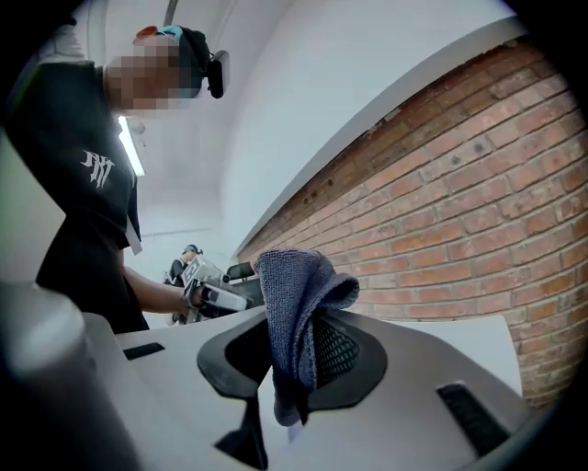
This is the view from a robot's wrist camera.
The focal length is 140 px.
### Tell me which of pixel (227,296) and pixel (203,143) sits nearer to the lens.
Pixel (227,296)

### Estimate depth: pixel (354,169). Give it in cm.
49.7 centimetres

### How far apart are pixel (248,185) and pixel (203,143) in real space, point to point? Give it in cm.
150.0 centimetres

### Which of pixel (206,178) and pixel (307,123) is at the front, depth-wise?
Pixel (307,123)

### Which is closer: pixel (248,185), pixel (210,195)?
Pixel (248,185)

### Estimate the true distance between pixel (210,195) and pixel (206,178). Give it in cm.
36.7 centimetres

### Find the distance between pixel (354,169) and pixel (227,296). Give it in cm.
58.5 centimetres

